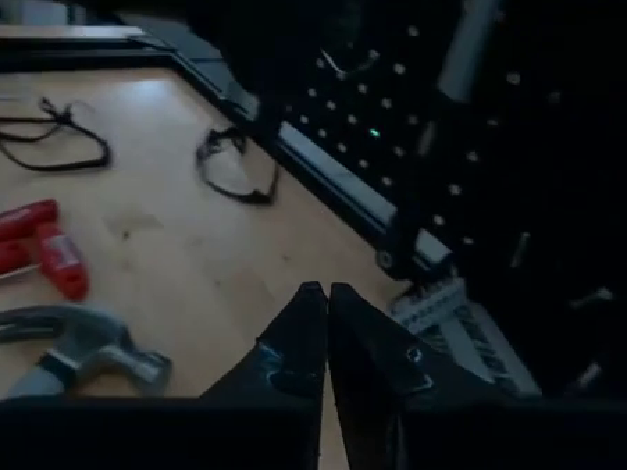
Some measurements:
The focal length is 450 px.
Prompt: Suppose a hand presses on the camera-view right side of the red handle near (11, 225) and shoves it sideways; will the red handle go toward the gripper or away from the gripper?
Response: Away from the gripper.

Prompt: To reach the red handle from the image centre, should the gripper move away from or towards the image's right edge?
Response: Away from.

